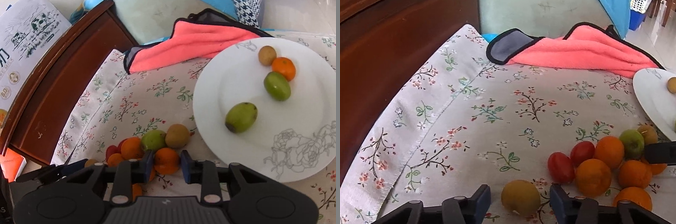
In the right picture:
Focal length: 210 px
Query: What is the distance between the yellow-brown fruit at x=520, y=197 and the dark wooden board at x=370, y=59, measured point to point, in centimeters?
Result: 20.0 centimeters
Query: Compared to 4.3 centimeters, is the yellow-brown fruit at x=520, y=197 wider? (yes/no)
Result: no
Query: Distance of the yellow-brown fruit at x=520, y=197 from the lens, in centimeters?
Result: 14.7 centimeters
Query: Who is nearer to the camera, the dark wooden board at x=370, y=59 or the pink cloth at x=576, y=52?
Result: the dark wooden board
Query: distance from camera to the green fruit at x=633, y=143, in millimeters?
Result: 174 millimeters
